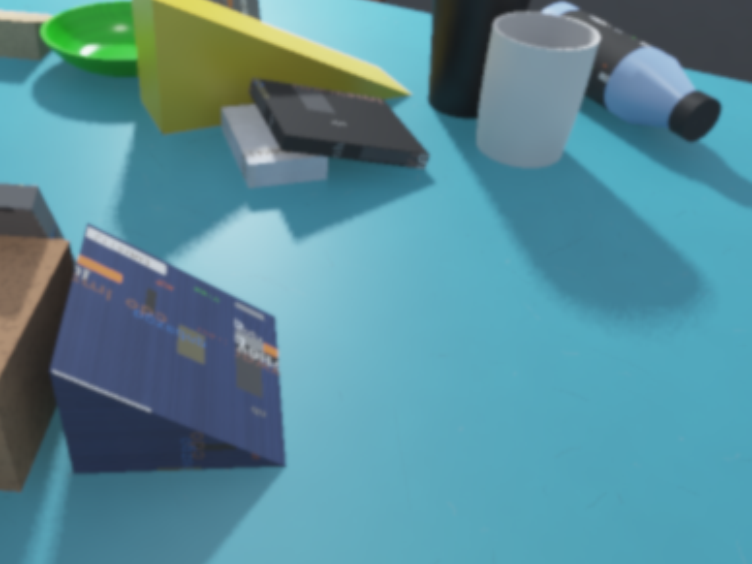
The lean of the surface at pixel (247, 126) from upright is 90°.
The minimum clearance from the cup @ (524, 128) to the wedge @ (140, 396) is 20.6 cm.
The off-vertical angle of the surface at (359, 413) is 90°.
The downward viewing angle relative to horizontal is 37°.
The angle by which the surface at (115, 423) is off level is 90°.
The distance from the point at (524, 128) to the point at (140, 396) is 30.2 cm.
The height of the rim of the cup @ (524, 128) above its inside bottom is 7.4 cm.
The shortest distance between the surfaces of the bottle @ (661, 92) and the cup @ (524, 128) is 4.7 cm.
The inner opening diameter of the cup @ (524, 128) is 5.8 cm.
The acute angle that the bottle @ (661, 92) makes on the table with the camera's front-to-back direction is 32°.
